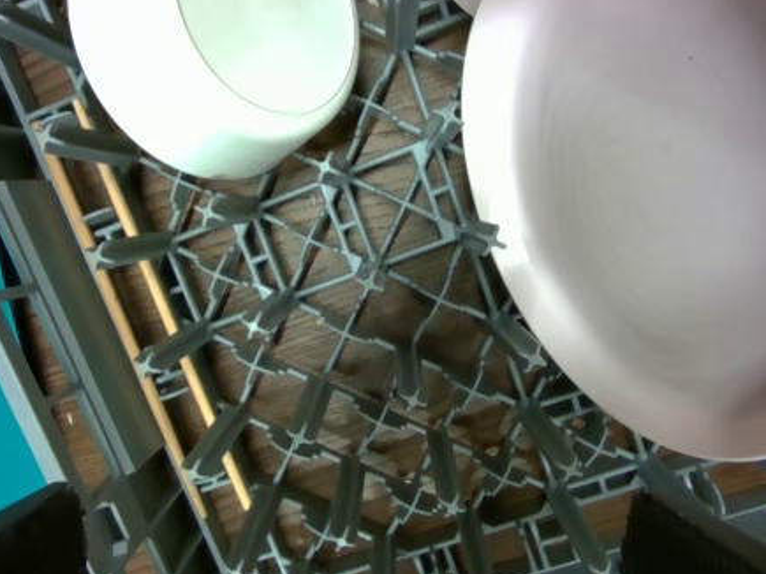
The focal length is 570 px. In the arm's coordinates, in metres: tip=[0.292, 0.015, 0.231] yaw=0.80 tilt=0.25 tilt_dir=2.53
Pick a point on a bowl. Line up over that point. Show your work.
Bowl: pixel (217, 64)
Where the gripper would land: (371, 296)
Gap right in the image: about -0.054 m
Gap up in the image: about 0.101 m
Image right, in the arm's axes = (cos(yaw), sin(yaw)) = (cos(0.80), sin(0.80)) = (0.697, 0.717)
Image up, in the arm's axes = (-sin(yaw), cos(yaw)) = (-0.717, 0.697)
Move = gap right * image right + gap up * image up = -0.054 * (0.697, 0.717) + 0.101 * (-0.717, 0.697) = (-0.110, 0.032) m
New position = tip + move = (0.292, 0.015) + (-0.110, 0.032) = (0.182, 0.047) m
Distance to move = sqrt((-0.110)^2 + 0.032^2) = 0.115 m
Lined up to begin with (within 0.02 m)? 0.115 >= 0.02, so no
